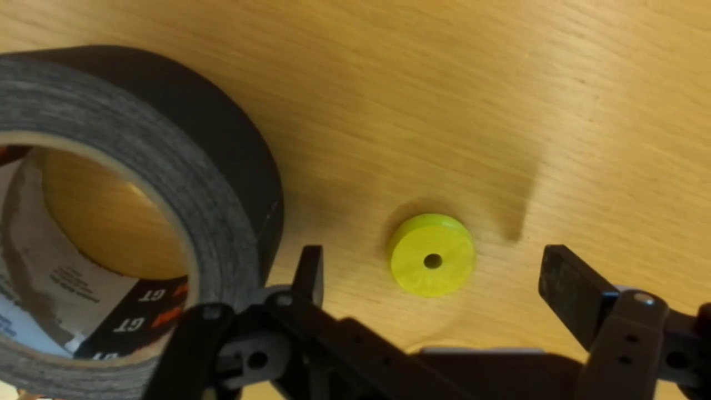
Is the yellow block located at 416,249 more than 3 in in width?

nope

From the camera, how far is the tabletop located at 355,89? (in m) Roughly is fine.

0.15 m

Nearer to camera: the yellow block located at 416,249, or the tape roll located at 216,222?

the tape roll

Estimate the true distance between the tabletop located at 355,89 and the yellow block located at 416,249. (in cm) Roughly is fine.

7 cm

